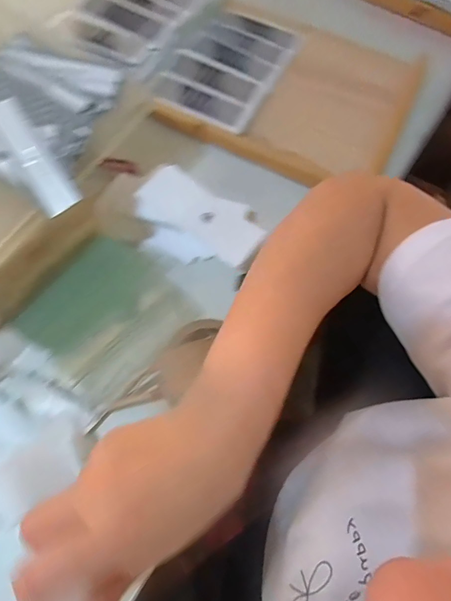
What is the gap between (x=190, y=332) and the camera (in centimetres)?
37.9

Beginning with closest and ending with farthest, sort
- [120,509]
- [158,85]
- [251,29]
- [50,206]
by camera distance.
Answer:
[120,509]
[50,206]
[158,85]
[251,29]

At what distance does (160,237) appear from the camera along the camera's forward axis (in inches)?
17.53

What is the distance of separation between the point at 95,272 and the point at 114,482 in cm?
28.2

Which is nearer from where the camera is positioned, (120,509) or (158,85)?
(120,509)

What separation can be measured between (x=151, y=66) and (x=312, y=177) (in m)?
0.27

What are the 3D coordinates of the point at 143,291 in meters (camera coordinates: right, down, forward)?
(-0.097, -0.011, 0.438)

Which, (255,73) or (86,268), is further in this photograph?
(255,73)

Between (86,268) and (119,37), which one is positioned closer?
(86,268)

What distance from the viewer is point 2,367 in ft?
1.21

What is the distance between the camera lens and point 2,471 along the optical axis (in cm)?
34.3

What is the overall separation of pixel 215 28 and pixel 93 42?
0.19 metres

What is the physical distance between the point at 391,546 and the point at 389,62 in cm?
64.1

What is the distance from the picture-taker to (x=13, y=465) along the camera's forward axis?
1.133 ft

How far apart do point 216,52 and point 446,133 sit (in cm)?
92.5

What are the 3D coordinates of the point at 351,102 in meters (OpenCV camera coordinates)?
(0.179, -0.283, 0.538)

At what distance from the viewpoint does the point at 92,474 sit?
19.3 centimetres

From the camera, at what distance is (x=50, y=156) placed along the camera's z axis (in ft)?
1.09

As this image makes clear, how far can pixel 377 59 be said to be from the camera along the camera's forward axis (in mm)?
584

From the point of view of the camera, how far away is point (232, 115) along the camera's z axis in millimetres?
498

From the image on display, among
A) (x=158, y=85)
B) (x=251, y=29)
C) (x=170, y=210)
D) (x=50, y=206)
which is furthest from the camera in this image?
(x=251, y=29)

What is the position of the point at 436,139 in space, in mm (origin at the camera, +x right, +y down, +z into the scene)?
(647, -493, 1165)

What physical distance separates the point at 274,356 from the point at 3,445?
10.92 inches
